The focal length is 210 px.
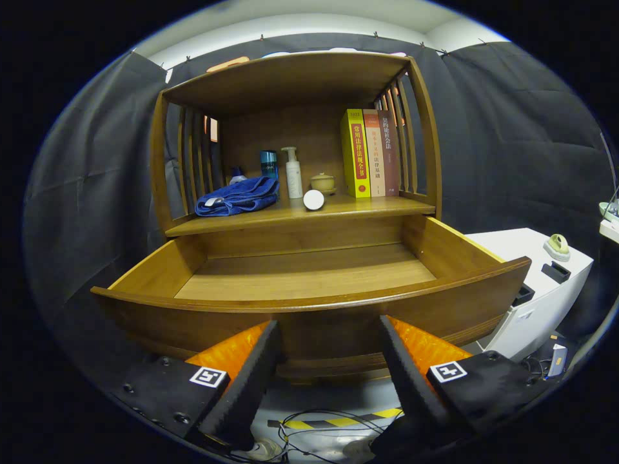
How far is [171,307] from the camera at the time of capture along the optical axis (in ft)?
0.46

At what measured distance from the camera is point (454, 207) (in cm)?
71.8

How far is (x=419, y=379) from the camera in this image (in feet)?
0.19

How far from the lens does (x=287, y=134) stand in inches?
24.77

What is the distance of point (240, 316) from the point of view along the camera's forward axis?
0.445ft

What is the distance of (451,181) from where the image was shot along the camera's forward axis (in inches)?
26.98

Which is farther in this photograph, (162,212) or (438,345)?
(162,212)

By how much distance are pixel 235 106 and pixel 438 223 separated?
2.169 ft

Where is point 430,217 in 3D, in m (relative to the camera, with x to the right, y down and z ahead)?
(0.221, -0.033, 0.343)

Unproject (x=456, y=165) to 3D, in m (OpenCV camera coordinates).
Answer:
(0.580, -0.317, 0.661)

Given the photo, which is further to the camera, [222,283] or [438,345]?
[222,283]

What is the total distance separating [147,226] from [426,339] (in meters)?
1.15

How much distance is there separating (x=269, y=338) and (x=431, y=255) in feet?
1.09

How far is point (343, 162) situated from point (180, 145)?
19.53 inches

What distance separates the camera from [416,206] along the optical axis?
352mm

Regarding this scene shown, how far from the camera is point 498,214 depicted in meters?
0.70

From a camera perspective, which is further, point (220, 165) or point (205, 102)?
point (220, 165)

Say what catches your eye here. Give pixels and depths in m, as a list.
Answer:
- wooden countertop (360, 207): 0.384 m
- blue towel (237, 197): 0.457 m
